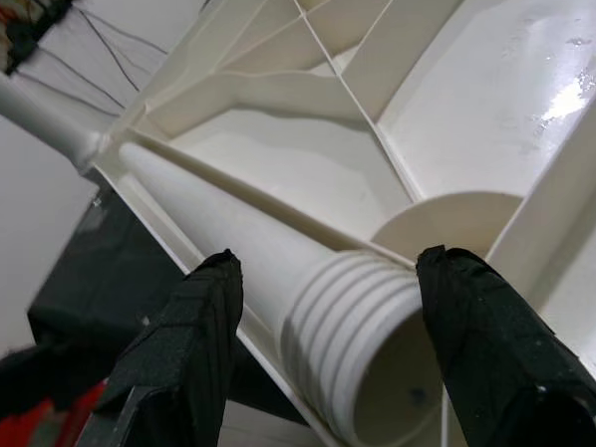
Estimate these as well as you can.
Estimate the distance that separates point (512, 78) and point (533, 199). Use meters.
Answer:
0.077
Looking at this photo, what's the depth of point (409, 190) (meters)?
Answer:
0.152
Which is farther out, point (512, 78) or point (533, 199)?
Answer:
point (512, 78)
